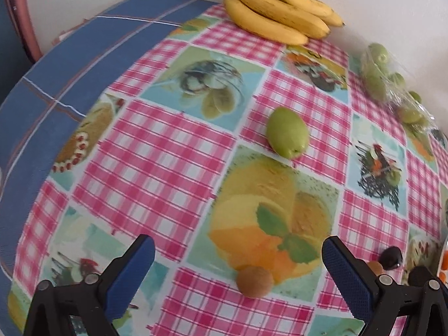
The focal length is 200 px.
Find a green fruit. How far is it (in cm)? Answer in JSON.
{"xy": [286, 130], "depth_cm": 16.6}
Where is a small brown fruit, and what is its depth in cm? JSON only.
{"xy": [254, 281], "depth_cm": 12.8}
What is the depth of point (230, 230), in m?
0.16
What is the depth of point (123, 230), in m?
0.14
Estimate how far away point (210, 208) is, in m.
0.16
